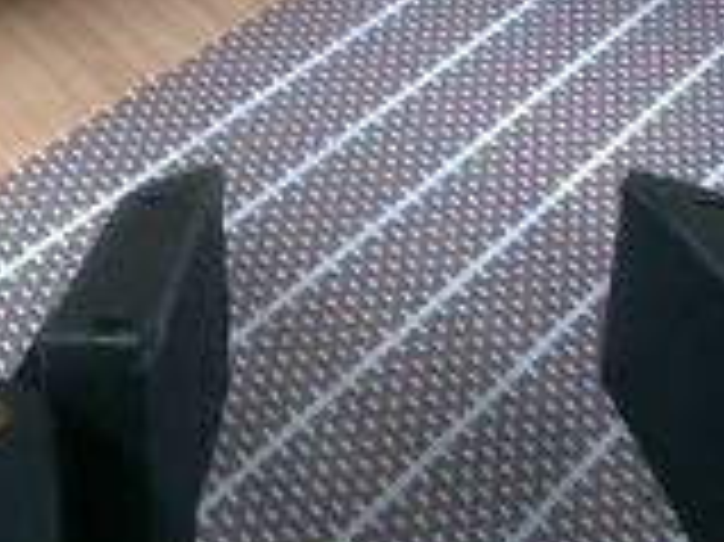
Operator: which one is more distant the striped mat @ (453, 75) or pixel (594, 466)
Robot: the striped mat @ (453, 75)
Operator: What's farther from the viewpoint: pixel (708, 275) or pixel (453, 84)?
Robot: pixel (453, 84)
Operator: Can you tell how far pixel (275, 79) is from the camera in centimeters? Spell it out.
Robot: fourteen centimetres
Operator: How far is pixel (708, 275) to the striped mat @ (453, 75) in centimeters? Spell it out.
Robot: seven centimetres
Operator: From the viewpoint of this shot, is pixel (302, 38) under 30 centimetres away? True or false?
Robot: true
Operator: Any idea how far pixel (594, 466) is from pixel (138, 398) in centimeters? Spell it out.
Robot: six centimetres
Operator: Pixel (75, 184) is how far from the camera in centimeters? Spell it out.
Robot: thirteen centimetres
